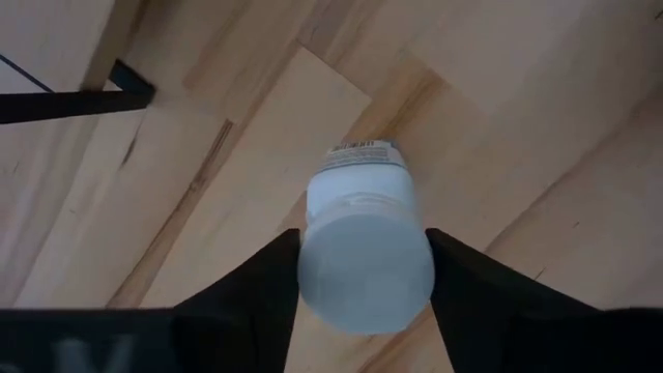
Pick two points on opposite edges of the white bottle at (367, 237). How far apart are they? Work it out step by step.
Physical span ≈ 3.2 cm
Endpoints: (304, 237), (426, 237)
Apparent span = 426 − 304 = 122 px
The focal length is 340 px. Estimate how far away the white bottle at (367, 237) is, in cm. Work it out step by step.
Depth = focal length × physical span ÷ apparent span = 340 × 3.2 ÷ 122 = 8.9 cm
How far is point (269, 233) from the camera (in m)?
0.188
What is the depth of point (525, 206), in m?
0.165
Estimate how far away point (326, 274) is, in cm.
9.0
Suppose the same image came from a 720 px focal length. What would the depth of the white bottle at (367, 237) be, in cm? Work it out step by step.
Depth = focal length × physical span ÷ apparent span = 720 × 3.2 ÷ 122 = 18.9 cm
